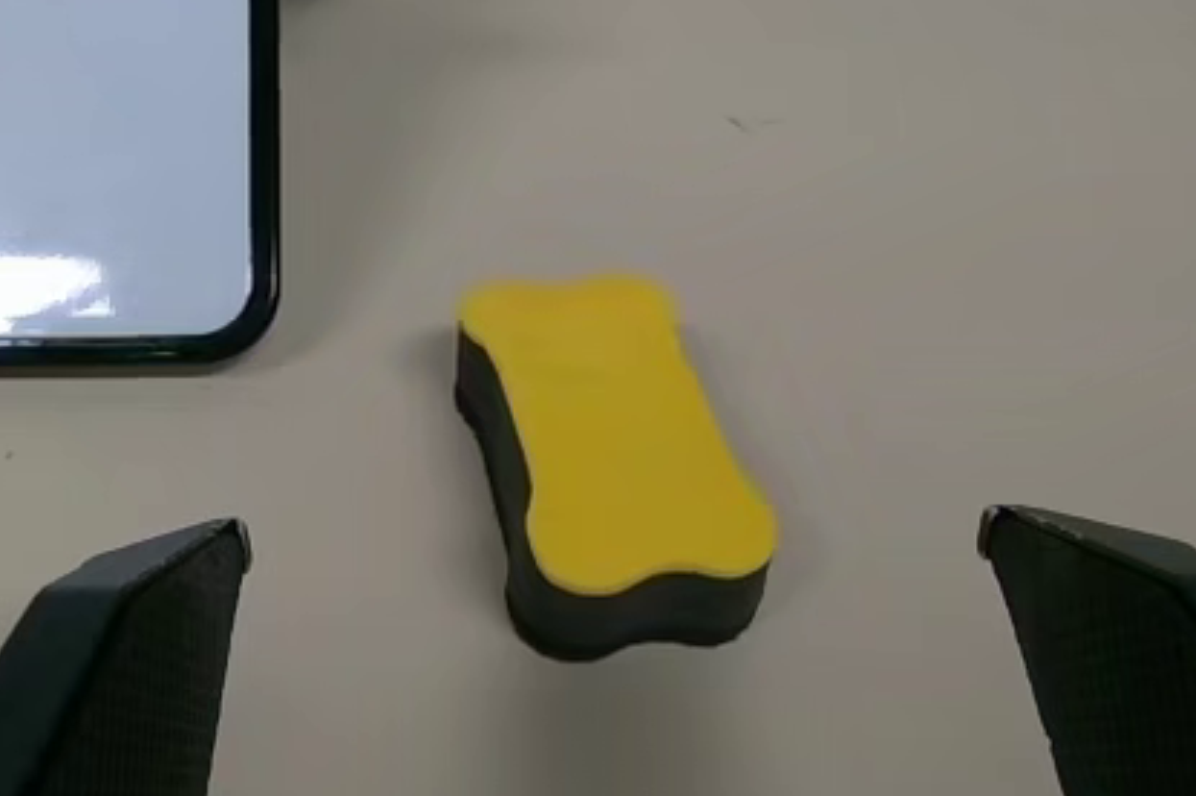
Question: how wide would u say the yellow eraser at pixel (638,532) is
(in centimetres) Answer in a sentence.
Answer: To fit around the yellow eraser at pixel (638,532), the fingers should spread 3.7 centimetres.

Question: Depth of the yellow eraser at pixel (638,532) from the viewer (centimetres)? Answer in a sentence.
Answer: The depth of the yellow eraser at pixel (638,532) is 16.3 centimetres.

